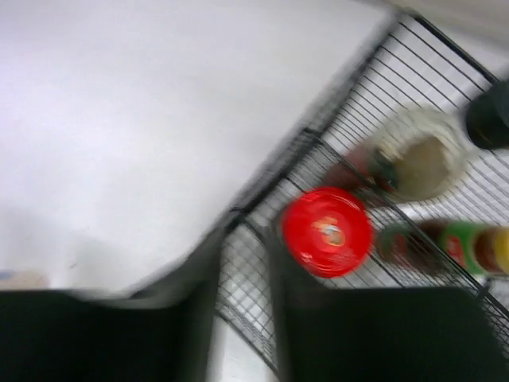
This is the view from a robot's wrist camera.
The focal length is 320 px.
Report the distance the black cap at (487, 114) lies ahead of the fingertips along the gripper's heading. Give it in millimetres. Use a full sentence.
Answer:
The along-axis distance from the fingertips to the black cap at (487, 114) works out to 25 mm.
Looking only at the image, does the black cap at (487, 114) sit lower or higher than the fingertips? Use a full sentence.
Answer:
In the image, the black cap at (487, 114) appears higher than the fingertips.
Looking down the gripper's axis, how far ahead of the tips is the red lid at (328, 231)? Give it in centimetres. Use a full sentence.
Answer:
The forward offset of the red lid at (328, 231) from the gripper's fingertips along the gripper's pointing direction is 4.2 cm.
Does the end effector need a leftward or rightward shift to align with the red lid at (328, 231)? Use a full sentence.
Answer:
Horizontally, the red lid at (328, 231) is offset from the gripper to the right.
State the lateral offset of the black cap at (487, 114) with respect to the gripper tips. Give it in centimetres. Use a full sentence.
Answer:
The sideways correction needed to align the end effector with the black cap at (487, 114) is 10.0 cm to the right.
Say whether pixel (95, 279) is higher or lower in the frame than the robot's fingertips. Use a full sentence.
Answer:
Pixel (95, 279) is lower in the frame.
